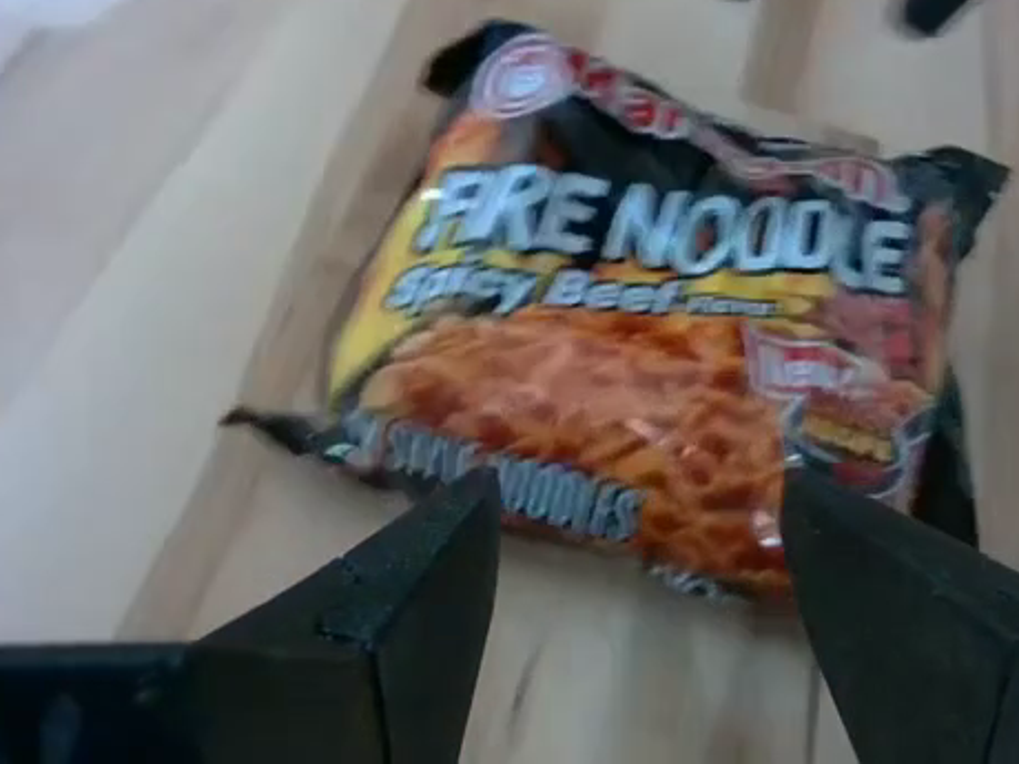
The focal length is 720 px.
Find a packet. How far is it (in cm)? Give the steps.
Pixel: (643, 331)
Edges: (382, 243), (936, 401)
Size in pixels = √((936 − 382)² + (401 − 243)²) = 576 px
Physical size ≈ 11.0 cm
Distance = focal length × physical size ÷ size in pixels = 720 × 11.0 ÷ 576 = 13.8 cm
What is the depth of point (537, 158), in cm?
14.1
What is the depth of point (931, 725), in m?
0.069
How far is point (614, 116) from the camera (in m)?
0.146
